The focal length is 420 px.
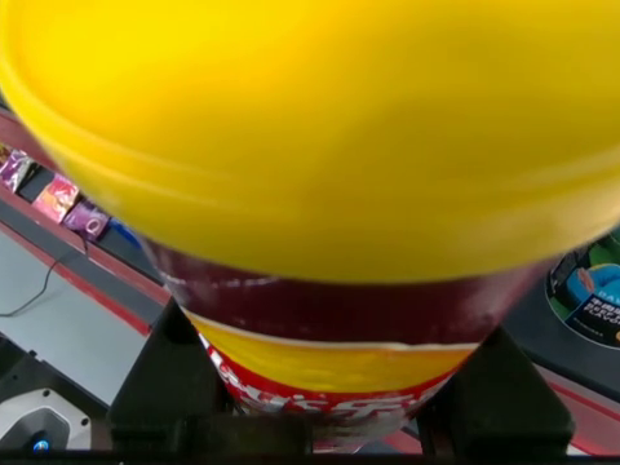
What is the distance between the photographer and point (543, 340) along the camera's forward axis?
252 millimetres

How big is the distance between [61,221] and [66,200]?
0.172 feet

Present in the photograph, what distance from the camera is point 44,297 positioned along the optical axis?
1.31m

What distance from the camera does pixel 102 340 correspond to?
1.22 meters

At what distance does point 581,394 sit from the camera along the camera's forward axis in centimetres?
24.2

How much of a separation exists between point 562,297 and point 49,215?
97.7cm

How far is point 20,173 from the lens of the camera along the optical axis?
952 millimetres

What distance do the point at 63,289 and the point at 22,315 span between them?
0.14 m

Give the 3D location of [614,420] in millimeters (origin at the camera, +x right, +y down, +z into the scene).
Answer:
(159, 99, 237)

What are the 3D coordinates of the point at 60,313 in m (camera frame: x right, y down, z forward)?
(-0.772, 0.251, 1.274)

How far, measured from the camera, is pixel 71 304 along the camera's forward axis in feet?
4.22

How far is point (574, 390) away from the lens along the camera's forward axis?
24.3 cm

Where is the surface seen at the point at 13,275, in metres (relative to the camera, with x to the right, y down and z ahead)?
(-0.944, 0.139, 1.304)

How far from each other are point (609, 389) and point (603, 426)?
0.070 feet

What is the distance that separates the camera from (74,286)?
1.32 m

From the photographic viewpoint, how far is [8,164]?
0.97 metres
